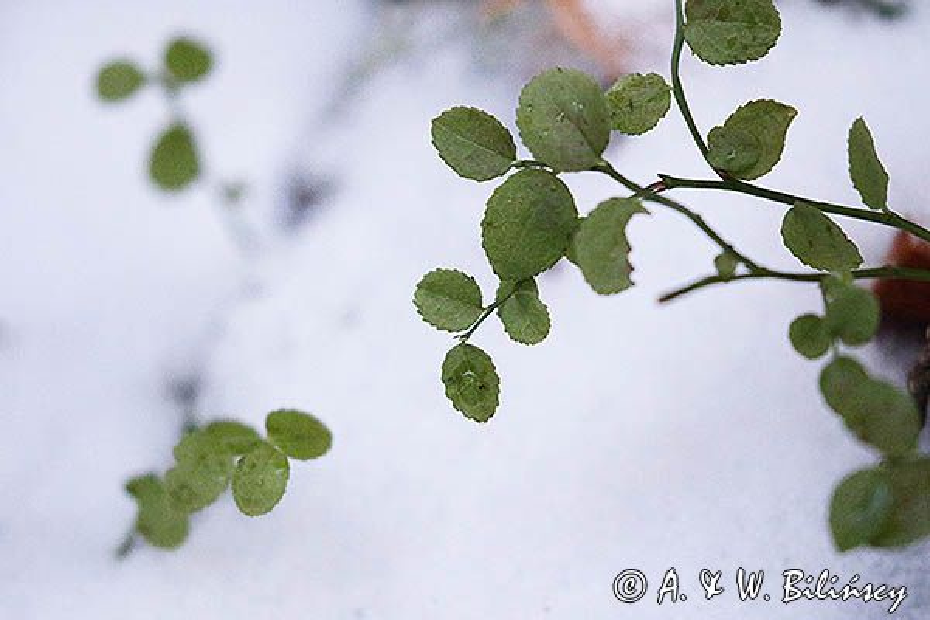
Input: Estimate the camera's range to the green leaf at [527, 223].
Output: 291 millimeters
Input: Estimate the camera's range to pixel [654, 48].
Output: 409 millimeters
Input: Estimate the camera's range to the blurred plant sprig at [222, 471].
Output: 355 millimeters
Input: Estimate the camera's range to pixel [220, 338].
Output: 406 millimeters
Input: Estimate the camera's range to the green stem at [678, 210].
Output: 278 millimeters
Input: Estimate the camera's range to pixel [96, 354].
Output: 408 millimeters
